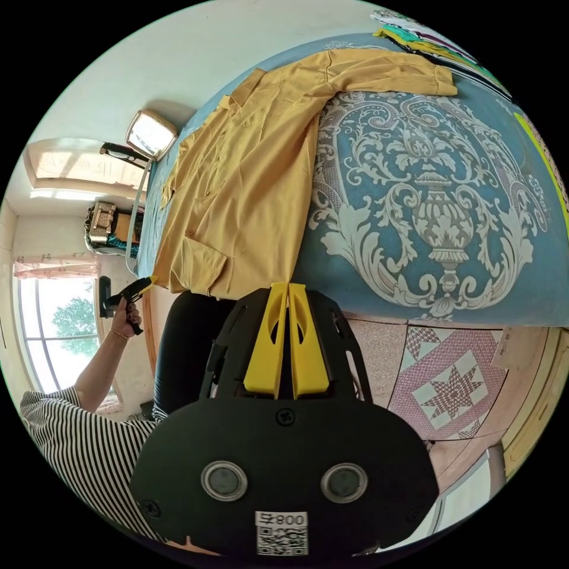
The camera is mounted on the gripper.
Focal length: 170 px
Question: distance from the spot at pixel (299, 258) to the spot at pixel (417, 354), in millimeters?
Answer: about 824 millimeters

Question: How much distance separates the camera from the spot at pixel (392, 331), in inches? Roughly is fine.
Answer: about 28 inches

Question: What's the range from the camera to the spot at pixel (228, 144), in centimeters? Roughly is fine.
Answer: about 38 centimeters

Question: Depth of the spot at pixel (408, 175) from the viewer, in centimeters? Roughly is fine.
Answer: about 16 centimeters

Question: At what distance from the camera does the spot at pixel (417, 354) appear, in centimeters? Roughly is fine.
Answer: about 63 centimeters

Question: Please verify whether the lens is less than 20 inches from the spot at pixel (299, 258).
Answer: yes

